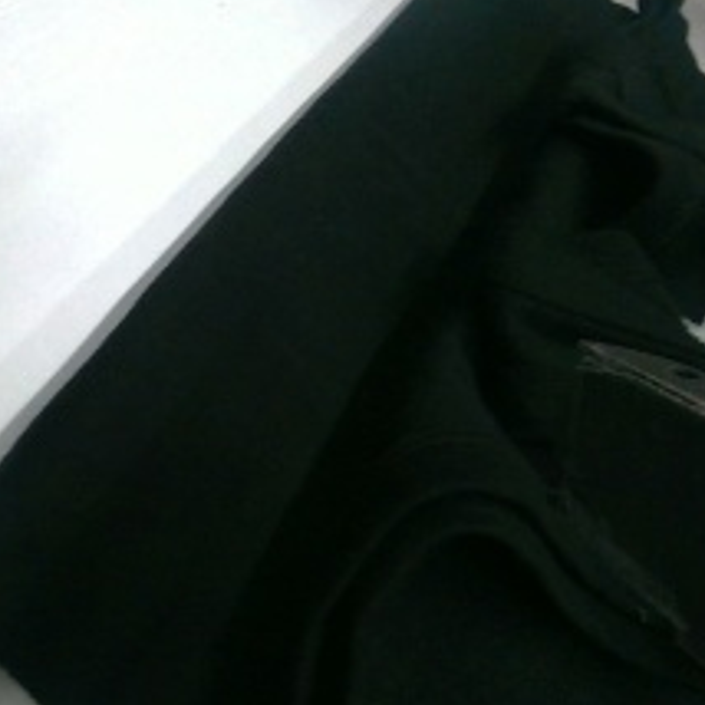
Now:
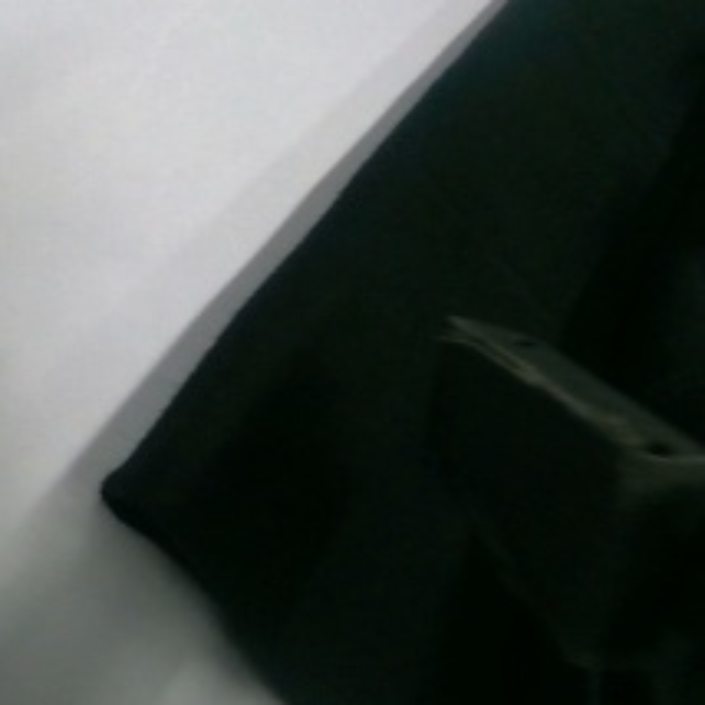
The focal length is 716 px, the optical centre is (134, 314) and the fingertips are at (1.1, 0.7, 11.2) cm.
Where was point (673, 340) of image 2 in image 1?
[421, 404]
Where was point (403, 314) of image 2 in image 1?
[197, 396]
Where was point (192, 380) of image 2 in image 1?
out of view
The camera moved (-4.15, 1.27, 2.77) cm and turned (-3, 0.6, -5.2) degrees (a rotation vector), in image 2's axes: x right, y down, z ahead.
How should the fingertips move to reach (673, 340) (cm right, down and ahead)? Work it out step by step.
Match in image 1: (421, 404)
Lens distortion: small
Without the rotation = (421, 404) rotated by (3, -0.6, 5.2) degrees = (403, 391)
Parallax in x = 403 − 673 = -270 px
Pixels from centre = 403 − 134 = 269 px
Depth = (focal length × move right − pixels from centre × move ahead) ÷ parallax = (716 × (-4.15) − 269 × 2.77) ÷ (-270) = (-2971.4 − 745.13) ÷ (-270) = -3716.53 ÷ (-270) = 13.8 cm
Right of the camera = (x − centre x) × depth ÷ focal length = (673 − 134) × 13.8 ÷ 716 = 10.4 cm
Down from the camera = (y − centre y) × depth ÷ focal length = (340 − 314) × 13.8 ÷ 716 = 0.5 cm
From the fingertips = (right, down, depth) − fingertips = (10.4, 0.5, 13.8) − (1.1, 0.7, 11.2) = (9.3, -0.2, 2.6) cm
Would the fingertips close on that exact spot? no
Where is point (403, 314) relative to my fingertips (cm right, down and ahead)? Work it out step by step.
Match in image 1: (197, 396)
Lens distortion: small
Without the rotation = (197, 396) rotated by (3, -0.6, 5.2) degrees = (183, 363)
Parallax in x = 183 − 403 = -220 px
Pixels from centre = 183 − 134 = 49 px
Depth = (focal length × move right − pixels from centre × move ahead) ÷ parallax = (716 × (-4.15) − 49 × 2.77) ÷ (-220) = (-2971.4 − 135.73) ÷ (-220) = -3107.13 ÷ (-220) = 14.1 cm
Right of the camera = (x − centre x) × depth ÷ focal length = (403 − 134) × 14.1 ÷ 716 = 5.3 cm
Down from the camera = (y − centre y) × depth ÷ focal length = (314 − 314) × 14.1 ÷ 716 = 0.0 cm
From the fingertips = (right, down, depth) − fingertips = (5.3, 0.0, 14.1) − (1.1, 0.7, 11.2) = (4.2, -0.7, 2.9) cm
Would the fingertips close on that exact spot? no
